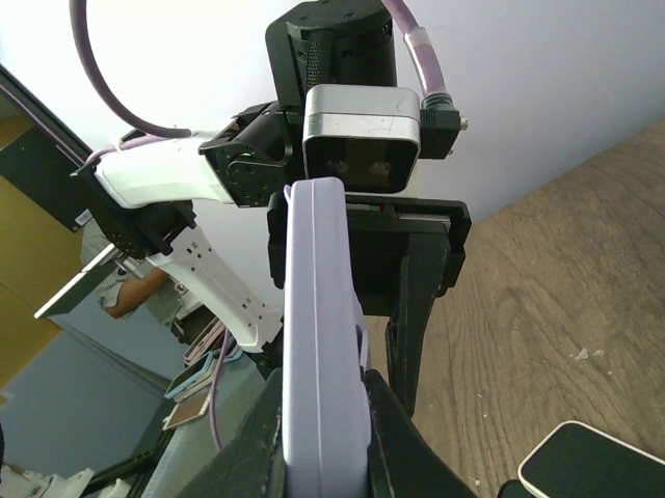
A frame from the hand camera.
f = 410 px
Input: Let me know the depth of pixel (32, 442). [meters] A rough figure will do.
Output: Approximately 2.68 m
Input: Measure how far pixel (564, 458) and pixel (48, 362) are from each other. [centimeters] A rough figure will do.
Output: Approximately 353 cm
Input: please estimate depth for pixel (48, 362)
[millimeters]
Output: Approximately 2947 mm
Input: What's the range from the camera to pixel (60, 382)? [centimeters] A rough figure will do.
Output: Approximately 295 cm
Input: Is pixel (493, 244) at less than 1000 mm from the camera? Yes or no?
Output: Yes
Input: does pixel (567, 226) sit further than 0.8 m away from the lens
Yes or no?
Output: No
